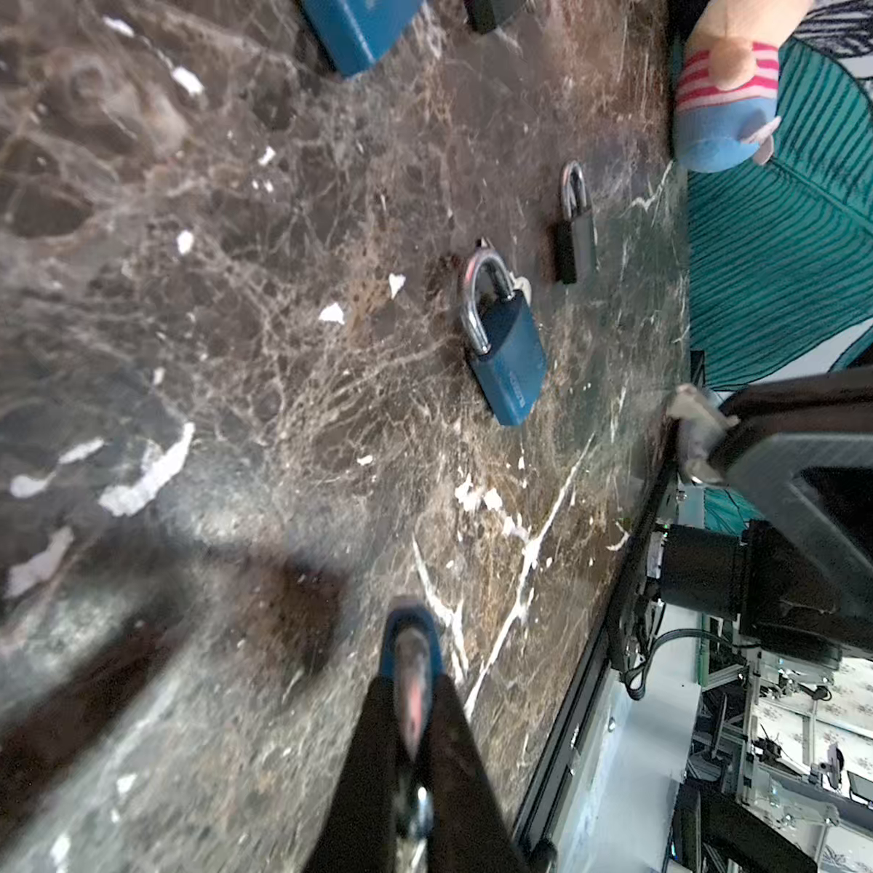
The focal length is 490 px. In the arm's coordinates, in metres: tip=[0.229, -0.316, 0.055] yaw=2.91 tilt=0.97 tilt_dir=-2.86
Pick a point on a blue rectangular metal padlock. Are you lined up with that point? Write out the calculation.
Blue rectangular metal padlock: pixel (352, 44)
Where the gripper would land if lowered straight down: (267, 638)
Offset right in the picture ≈ 0.014 m
Offset up in the picture ≈ 0.132 m
Picture right, in the arm's axes = (cos(yaw), sin(yaw)) = (cos(2.91), sin(2.91)) = (-0.973, 0.230)
Picture up, in the arm's axes = (-sin(yaw), cos(yaw)) = (-0.230, -0.973)
Move = offset right * picture right + offset up * picture up = 0.014 * (-0.973, 0.230) + 0.132 * (-0.230, -0.973) = (-0.044, -0.125) m
Goal = tip + move = (0.229, -0.316) + (-0.044, -0.125) = (0.185, -0.441) m
Length of the move = sqrt((-0.044)^2 + (-0.125)^2) = 0.133 m
Lined up (within 0.02 m)? 0.133 >= 0.02, so no
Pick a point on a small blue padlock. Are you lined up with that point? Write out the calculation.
Small blue padlock: pixel (507, 361)
Where the gripper would land if lowered straight down: (267, 638)
Offset right in the picture ≈ 0.093 m
Offset up in the picture ≈ 0.067 m
Picture right, in the arm's axes = (cos(yaw), sin(yaw)) = (cos(2.91), sin(2.91)) = (-0.973, 0.230)
Picture up, in the arm's axes = (-sin(yaw), cos(yaw)) = (-0.230, -0.973)
Move = offset right * picture right + offset up * picture up = 0.093 * (-0.973, 0.230) + 0.067 * (-0.230, -0.973) = (-0.106, -0.044) m
Goal = tip + move = (0.229, -0.316) + (-0.106, -0.044) = (0.123, -0.360) m
Length of the move = sqrt((-0.106)^2 + (-0.044)^2) = 0.115 m
Lined up (within 0.02 m)? 0.115 >= 0.02, so no
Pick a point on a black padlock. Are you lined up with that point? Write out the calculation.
Black padlock: pixel (575, 238)
Where the gripper would land if lowered straight down: (267, 638)
Offset right in the picture ≈ 0.166 m
Offset up in the picture ≈ 0.125 m
Picture right, in the arm's axes = (cos(yaw), sin(yaw)) = (cos(2.91), sin(2.91)) = (-0.973, 0.230)
Picture up, in the arm's axes = (-sin(yaw), cos(yaw)) = (-0.230, -0.973)
Move = offset right * picture right + offset up * picture up = 0.166 * (-0.973, 0.230) + 0.125 * (-0.230, -0.973) = (-0.190, -0.083) m
Goal = tip + move = (0.229, -0.316) + (-0.190, -0.083) = (0.039, -0.399) m
Length of the move = sqrt((-0.190)^2 + (-0.083)^2) = 0.207 m
Lined up (within 0.02 m)? 0.207 >= 0.02, so no
